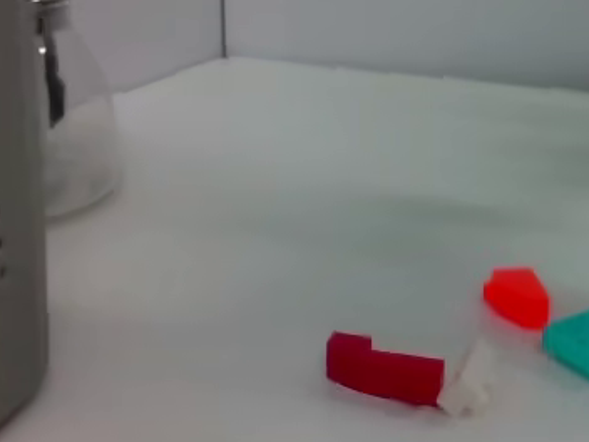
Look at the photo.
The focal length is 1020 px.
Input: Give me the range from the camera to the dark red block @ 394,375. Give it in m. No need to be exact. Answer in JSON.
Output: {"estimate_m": 0.38}
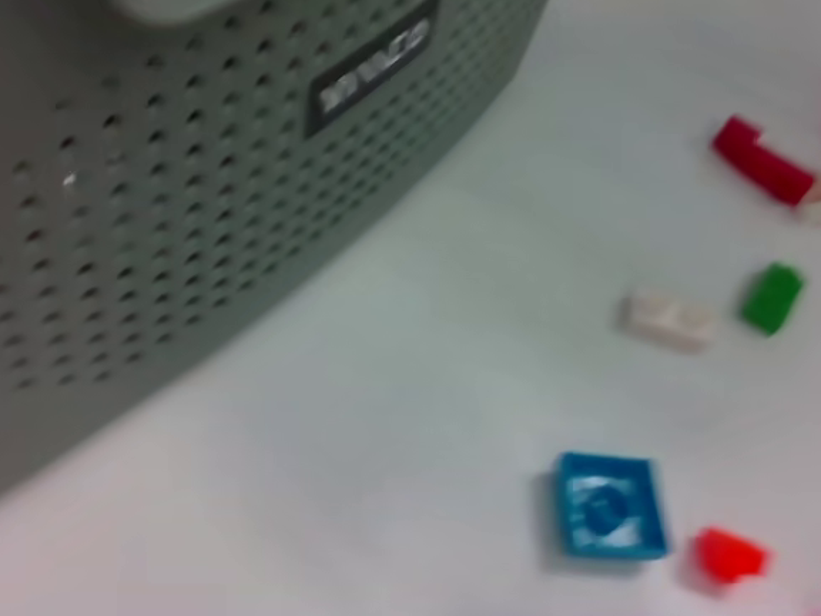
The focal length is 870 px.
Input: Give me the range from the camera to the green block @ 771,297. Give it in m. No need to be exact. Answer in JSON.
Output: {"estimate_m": 0.35}
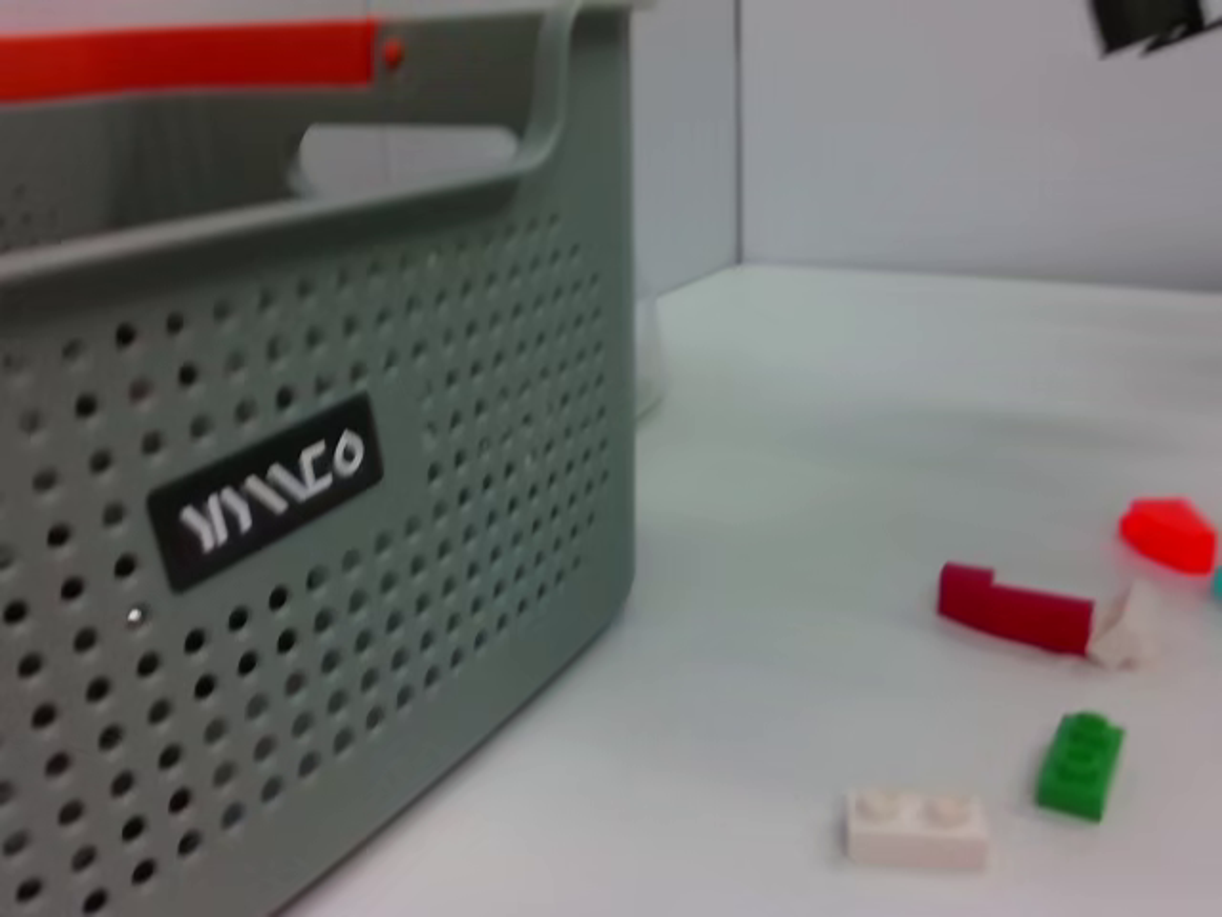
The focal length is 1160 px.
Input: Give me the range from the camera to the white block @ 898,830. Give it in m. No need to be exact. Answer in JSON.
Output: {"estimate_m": 0.27}
